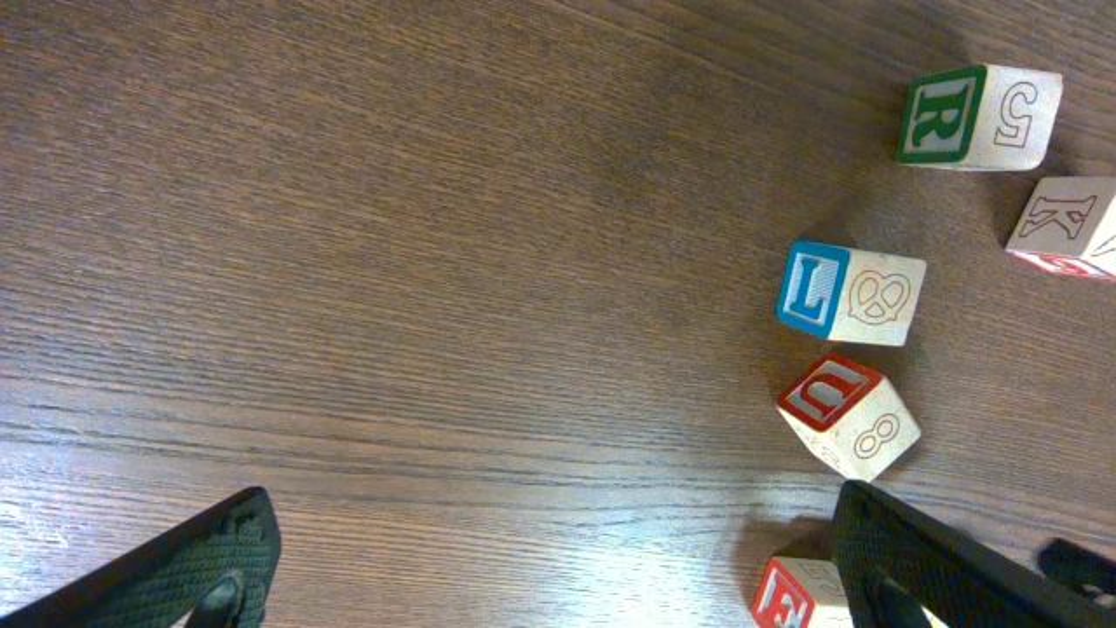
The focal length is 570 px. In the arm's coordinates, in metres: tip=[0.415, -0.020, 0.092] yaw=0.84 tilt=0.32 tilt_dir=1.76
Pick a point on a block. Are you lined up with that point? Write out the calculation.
Block: at (850, 286)
Going straight down, the gripper lands at: (496, 356)
Error right in the picture ≈ 0.110 m
Error up in the picture ≈ 0.027 m
Picture right, in the arm's axes = (cos(yaw), sin(yaw)) = (cos(0.84), sin(0.84)) = (0.667, 0.745)
Picture up, in the arm's axes = (-sin(yaw), cos(yaw)) = (-0.745, 0.667)
Move = error right × picture right + error up × picture up = 0.110 × (0.667, 0.745) + 0.027 × (-0.745, 0.667) = (0.053, 0.100) m
Target = tip + move = (0.415, -0.020) + (0.053, 0.100) = (0.468, 0.080) m
Distance to move = √(0.053² + 0.100²) = 0.113 m
Lined up (within 0.02 m)? 0.113 ≥ 0.02, so no
